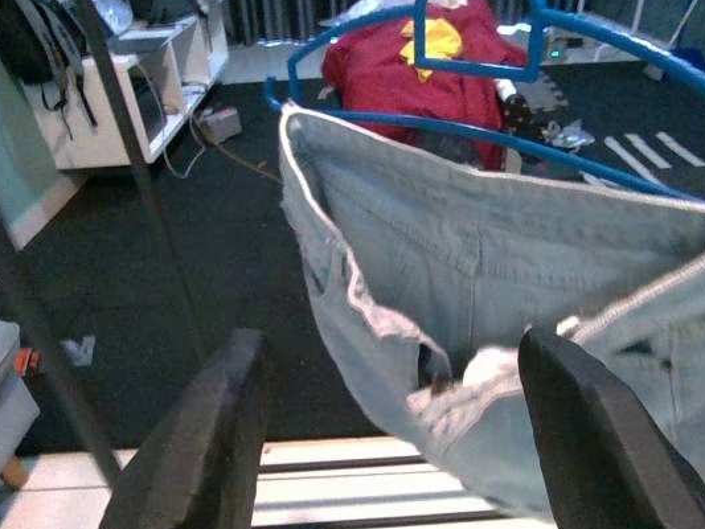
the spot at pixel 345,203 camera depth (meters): 0.373
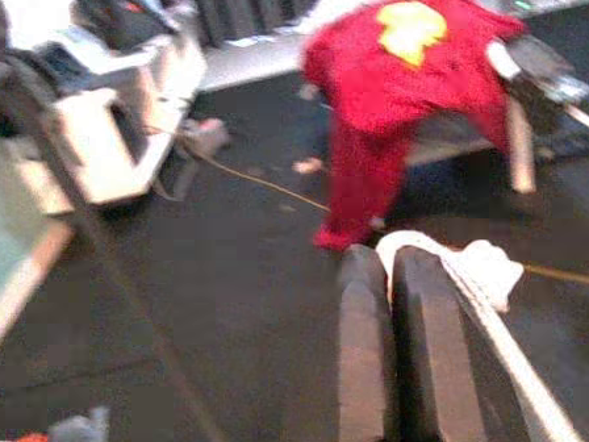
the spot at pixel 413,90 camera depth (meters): 1.205
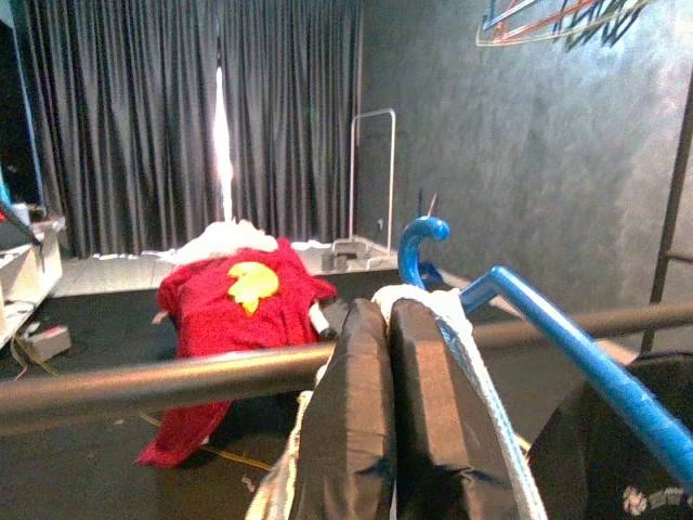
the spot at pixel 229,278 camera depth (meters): 1.511
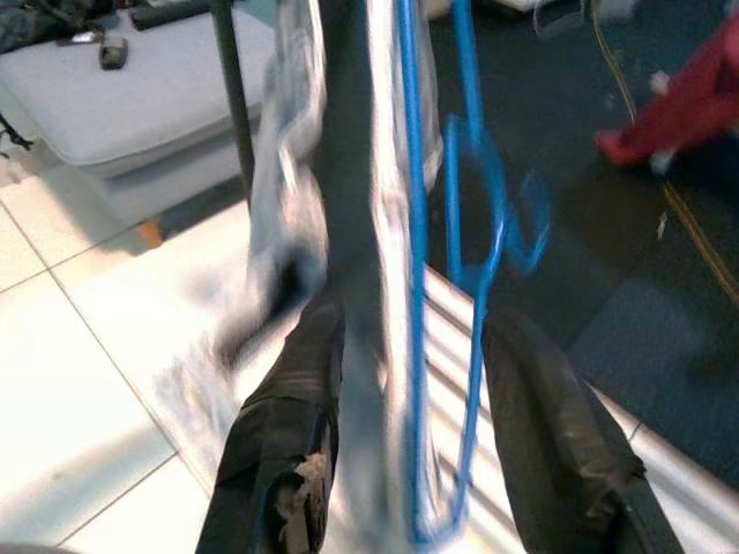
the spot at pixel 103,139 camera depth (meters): 0.787
